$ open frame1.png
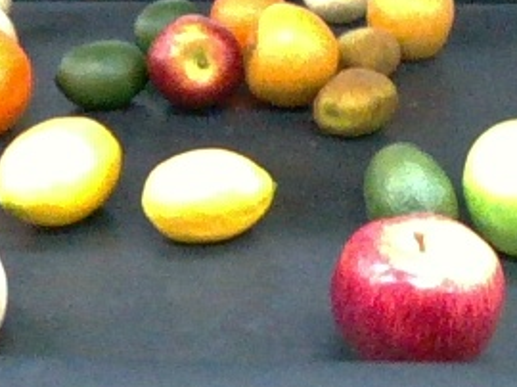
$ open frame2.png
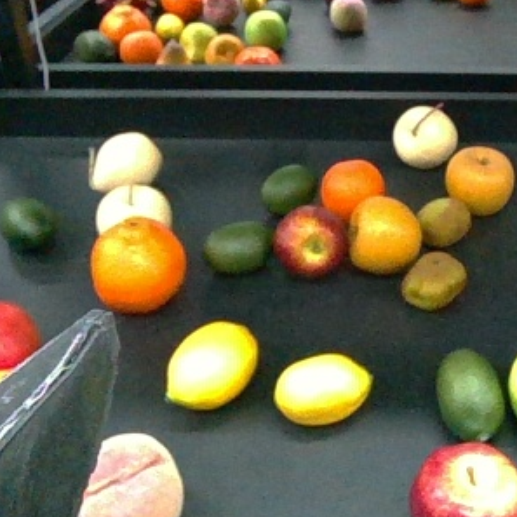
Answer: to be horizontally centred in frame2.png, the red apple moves left.
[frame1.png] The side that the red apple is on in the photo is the right.
